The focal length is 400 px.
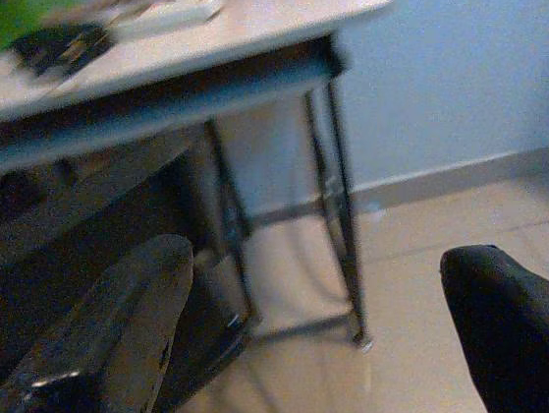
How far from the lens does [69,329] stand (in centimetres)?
6.5

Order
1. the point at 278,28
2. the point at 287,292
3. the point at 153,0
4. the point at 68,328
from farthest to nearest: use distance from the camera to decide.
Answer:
the point at 287,292 → the point at 153,0 → the point at 278,28 → the point at 68,328

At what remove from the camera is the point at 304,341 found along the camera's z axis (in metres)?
0.885

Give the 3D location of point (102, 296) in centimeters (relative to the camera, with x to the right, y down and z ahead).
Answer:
(-3.0, 1.6, 7.1)

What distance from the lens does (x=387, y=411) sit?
765mm

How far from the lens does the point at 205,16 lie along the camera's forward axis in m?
0.455

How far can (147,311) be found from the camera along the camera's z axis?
74 mm

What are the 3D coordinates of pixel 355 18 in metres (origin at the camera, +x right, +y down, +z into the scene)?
(0.077, -0.180, 0.386)

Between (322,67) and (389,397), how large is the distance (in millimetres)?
656

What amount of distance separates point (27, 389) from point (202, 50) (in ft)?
1.241

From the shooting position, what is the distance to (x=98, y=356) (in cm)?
6.0

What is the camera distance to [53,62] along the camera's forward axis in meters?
0.431

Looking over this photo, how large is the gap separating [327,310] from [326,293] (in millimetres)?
37

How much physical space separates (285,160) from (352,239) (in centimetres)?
32.5

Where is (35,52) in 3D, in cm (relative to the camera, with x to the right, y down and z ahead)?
(-25.3, -16.3, 43.6)

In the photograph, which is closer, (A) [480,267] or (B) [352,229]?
(A) [480,267]

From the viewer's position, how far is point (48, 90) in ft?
1.342

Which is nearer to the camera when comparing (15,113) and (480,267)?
(480,267)

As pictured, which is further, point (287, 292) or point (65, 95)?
point (287, 292)

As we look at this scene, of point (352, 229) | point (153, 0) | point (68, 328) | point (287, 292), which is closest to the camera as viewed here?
point (68, 328)

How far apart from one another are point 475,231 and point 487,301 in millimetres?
1017

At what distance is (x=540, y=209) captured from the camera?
992 mm
